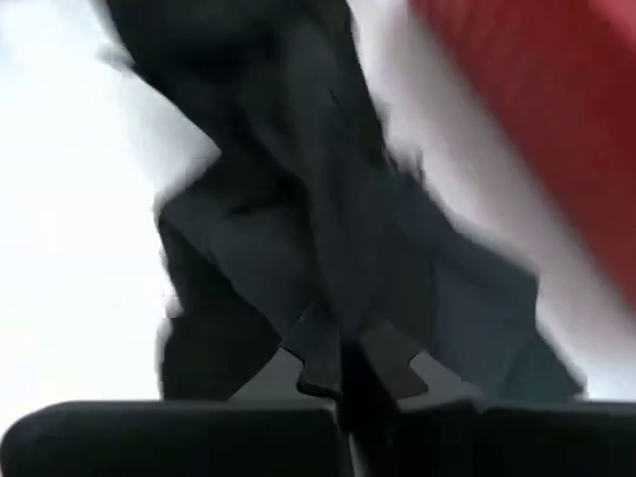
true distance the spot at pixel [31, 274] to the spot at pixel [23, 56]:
31 centimeters
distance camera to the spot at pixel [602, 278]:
45 centimeters
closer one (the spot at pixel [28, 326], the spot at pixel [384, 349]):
the spot at pixel [384, 349]
